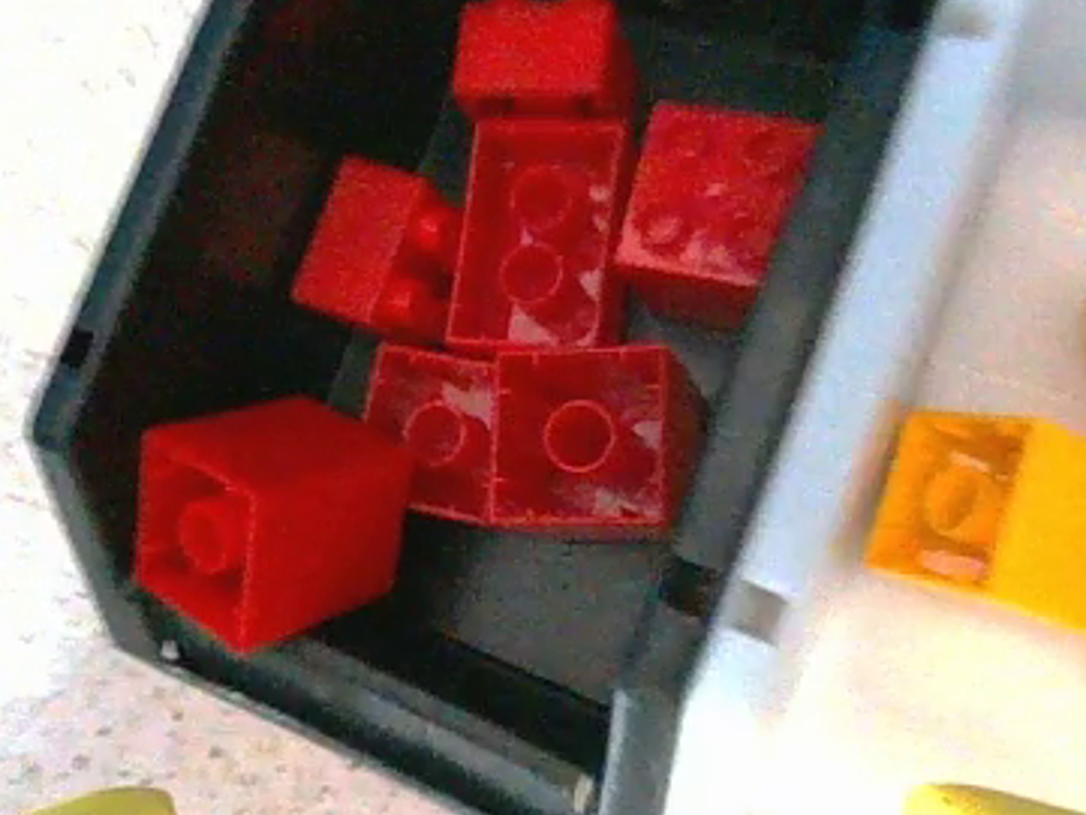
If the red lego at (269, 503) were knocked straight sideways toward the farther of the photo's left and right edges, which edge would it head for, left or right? right
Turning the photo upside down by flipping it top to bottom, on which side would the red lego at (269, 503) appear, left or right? left
